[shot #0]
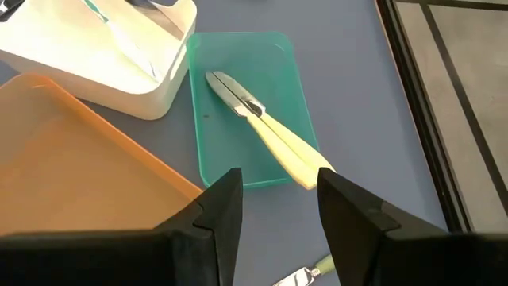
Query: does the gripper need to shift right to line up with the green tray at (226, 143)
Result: no
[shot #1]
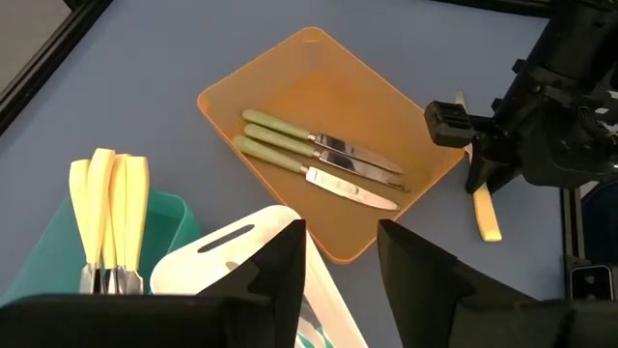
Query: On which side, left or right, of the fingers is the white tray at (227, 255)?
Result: left
